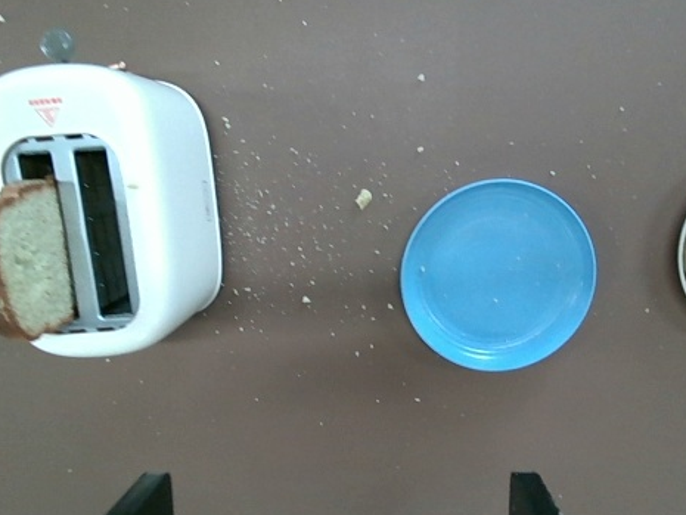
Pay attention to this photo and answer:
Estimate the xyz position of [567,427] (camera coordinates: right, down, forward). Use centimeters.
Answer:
(25.0, 18.9, 61.6)

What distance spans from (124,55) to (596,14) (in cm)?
46.2

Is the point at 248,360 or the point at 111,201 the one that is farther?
the point at 248,360

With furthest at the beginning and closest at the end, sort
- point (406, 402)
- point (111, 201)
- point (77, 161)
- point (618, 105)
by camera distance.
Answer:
1. point (406, 402)
2. point (618, 105)
3. point (111, 201)
4. point (77, 161)

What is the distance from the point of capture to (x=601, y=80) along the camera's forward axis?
1.813 ft

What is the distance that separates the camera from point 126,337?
45.0 cm

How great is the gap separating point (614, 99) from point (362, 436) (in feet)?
1.448

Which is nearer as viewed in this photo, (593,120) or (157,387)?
(593,120)

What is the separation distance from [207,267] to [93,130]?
16.4 centimetres

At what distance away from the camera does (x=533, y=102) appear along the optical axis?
1.837 ft

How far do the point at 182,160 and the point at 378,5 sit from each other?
24.2cm

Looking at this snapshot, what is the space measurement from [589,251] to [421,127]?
0.210m

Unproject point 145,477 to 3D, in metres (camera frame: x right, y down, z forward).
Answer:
(-0.052, 0.058, 0.153)

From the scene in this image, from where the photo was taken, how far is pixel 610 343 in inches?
23.49

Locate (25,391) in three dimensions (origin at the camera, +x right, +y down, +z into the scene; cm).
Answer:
(-34.6, 14.7, 64.2)

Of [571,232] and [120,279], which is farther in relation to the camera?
[571,232]

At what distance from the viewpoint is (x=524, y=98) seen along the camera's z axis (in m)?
0.560

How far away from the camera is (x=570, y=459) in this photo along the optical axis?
2.041 ft

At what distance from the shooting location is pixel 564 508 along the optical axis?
633 mm

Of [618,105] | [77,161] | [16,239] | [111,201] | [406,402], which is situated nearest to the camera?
[16,239]

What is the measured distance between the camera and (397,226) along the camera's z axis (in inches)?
23.18

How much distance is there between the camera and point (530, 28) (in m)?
0.549

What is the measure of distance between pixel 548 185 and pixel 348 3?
0.266 m
